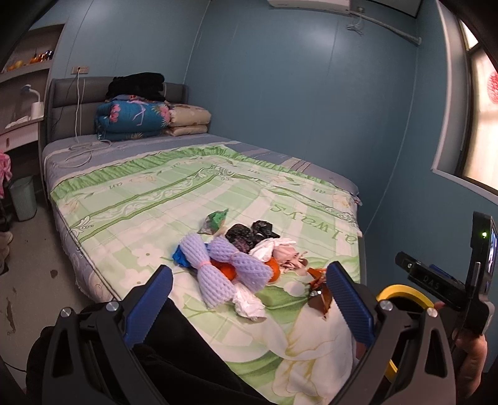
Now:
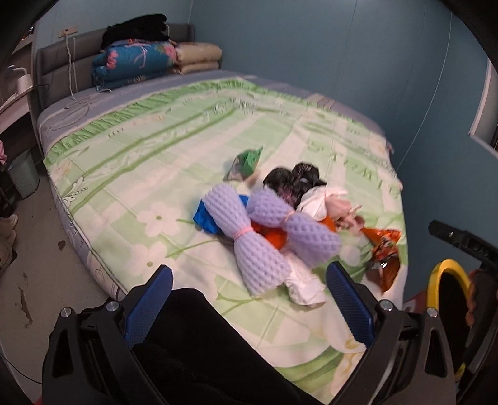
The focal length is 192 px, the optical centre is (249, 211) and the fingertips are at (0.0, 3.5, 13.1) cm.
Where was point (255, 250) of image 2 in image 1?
[210, 275]
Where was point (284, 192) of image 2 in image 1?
[239, 241]
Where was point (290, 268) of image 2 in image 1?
[235, 290]
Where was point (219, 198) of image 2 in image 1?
[190, 242]
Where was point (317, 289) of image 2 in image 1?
[257, 307]
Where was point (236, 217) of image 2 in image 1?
[199, 254]
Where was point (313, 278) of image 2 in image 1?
[255, 300]
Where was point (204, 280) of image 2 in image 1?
[175, 296]
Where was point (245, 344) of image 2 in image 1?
[203, 340]
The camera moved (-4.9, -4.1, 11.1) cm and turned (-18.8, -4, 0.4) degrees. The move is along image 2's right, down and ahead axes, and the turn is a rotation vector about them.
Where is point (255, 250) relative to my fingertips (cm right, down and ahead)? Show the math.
Match in image 1: (210, 275)
Lens distortion: too large to triangulate
Depth by eye ≈ 21.5 cm
Right of the camera = (x - centre x) · depth / focal length = (255 - 249) · 21.5 / 192 = 0.7 cm
Down from the camera = (y - centre y) · depth / focal length = (250 - 211) · 21.5 / 192 = 4.4 cm
From the fingertips = (right, down, depth) - fingertips = (0.7, 4.4, 21.5) - (0.0, 3.5, 13.1) = (0.7, 0.9, 8.4) cm
Between the fingers? no
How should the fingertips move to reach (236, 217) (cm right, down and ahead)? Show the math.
Match in image 1: (199, 254)
Lens distortion: too large to triangulate
Depth by eye ≈ 23.2 cm
Right of the camera = (x - centre x) · depth / focal length = (236 - 249) · 23.2 / 192 = -1.6 cm
Down from the camera = (y - centre y) · depth / focal length = (217 - 211) · 23.2 / 192 = 0.7 cm
From the fingertips = (right, down, depth) - fingertips = (-1.6, 0.7, 23.2) - (0.0, 3.5, 13.1) = (-1.6, -2.8, 10.1) cm
Between the fingers? no
